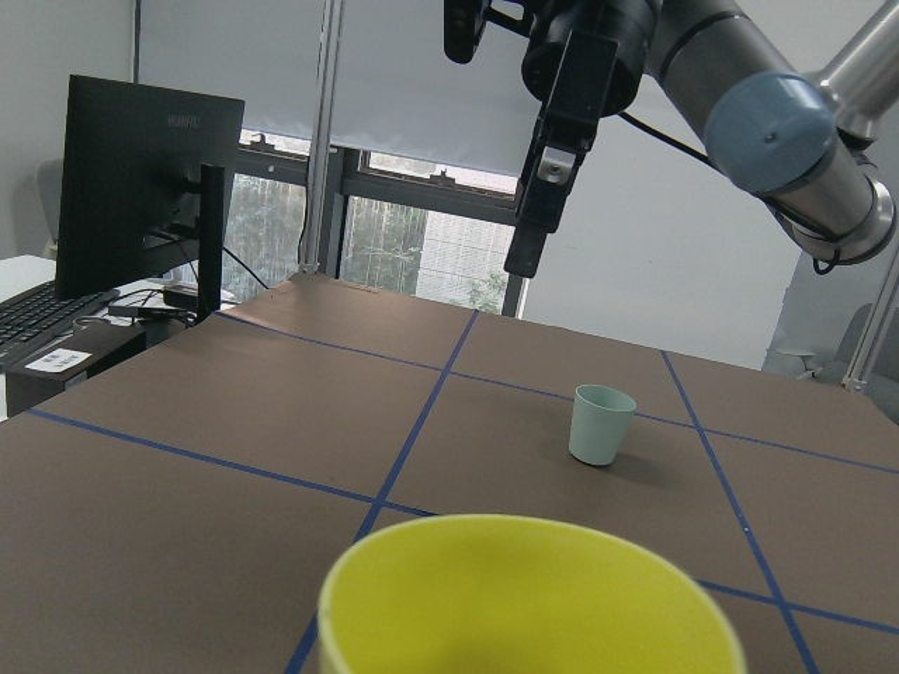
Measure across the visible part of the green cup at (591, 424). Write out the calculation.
Actual size: about 6.6 cm
Edge pixels: (572, 421), (626, 430)
Size in the image = sqrt((626 - 572)^2 + (430 - 421)^2) = 55 px
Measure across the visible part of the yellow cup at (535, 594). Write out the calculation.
Actual size: about 7.8 cm
Edge pixels: (320, 594), (705, 594)
Size in the image = 705 - 320 = 385 px
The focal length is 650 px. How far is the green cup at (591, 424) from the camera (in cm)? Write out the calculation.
Distance = focal length * actual size / size in the image = 650 * 6.6 / 55 = 78.0 cm
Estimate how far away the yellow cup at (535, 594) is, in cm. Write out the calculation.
Distance = focal length * actual size / size in the image = 650 * 7.8 / 385 = 13.2 cm
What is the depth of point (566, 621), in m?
0.145
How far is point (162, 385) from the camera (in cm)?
81.0
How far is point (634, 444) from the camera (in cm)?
89.8
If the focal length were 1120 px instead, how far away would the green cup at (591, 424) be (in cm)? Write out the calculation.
Distance = focal length * actual size / size in the image = 1120 * 6.6 / 55 = 134.4 cm
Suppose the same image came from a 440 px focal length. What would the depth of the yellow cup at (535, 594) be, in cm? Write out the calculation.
Distance = focal length * actual size / size in the image = 440 * 7.8 / 385 = 8.9 cm
